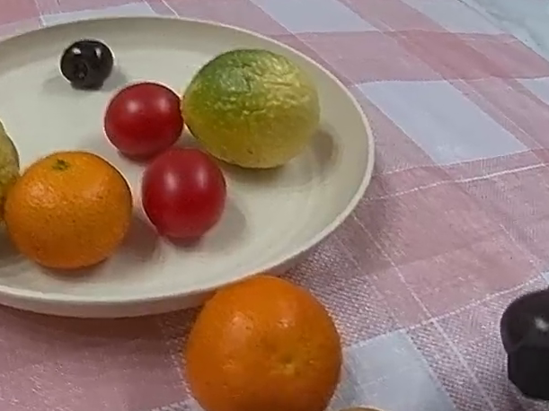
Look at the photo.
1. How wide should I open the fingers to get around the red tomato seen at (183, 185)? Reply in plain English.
The span of the red tomato seen at (183, 185) from edge to edge is 1.3 in.
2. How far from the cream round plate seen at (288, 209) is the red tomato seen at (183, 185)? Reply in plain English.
The distance of the red tomato seen at (183, 185) from the cream round plate seen at (288, 209) is about 2.2 in.
